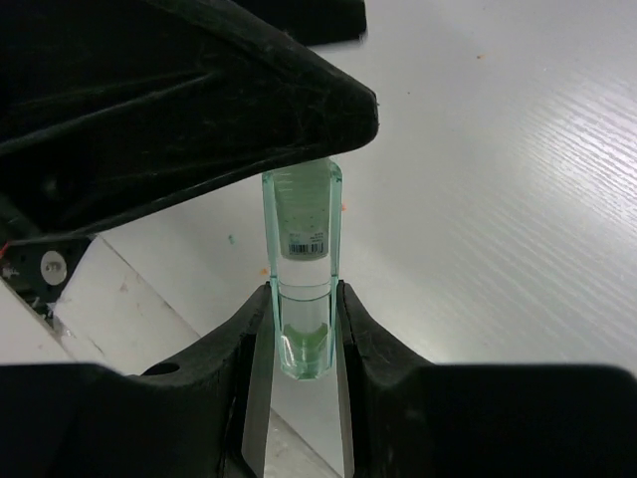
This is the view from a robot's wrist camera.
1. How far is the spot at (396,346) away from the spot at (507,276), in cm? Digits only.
15.9
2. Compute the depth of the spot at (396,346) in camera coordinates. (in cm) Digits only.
8.8
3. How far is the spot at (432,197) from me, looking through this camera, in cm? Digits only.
23.2
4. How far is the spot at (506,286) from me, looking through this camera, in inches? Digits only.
8.7
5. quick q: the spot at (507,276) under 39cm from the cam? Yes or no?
Yes
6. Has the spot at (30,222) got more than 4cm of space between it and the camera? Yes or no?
Yes
